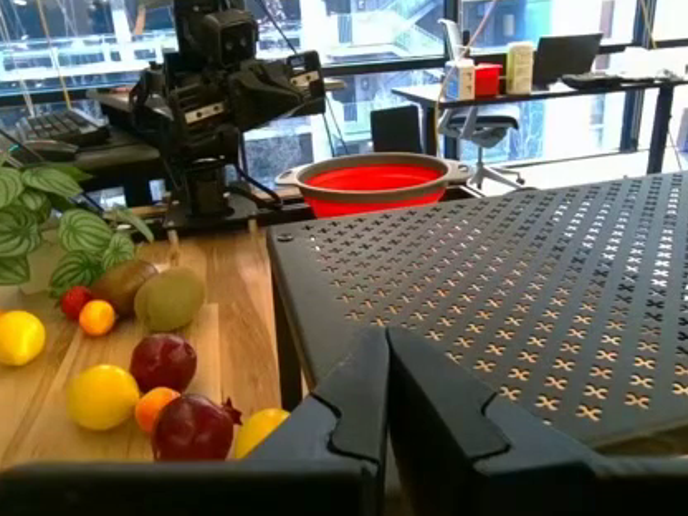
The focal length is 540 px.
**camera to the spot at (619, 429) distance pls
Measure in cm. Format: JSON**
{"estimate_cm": 15.0}

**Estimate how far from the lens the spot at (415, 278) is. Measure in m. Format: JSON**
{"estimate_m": 0.246}

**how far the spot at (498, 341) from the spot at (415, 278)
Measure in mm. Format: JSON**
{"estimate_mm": 60}

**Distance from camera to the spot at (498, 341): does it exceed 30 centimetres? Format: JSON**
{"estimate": false}

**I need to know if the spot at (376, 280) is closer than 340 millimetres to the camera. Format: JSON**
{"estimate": true}

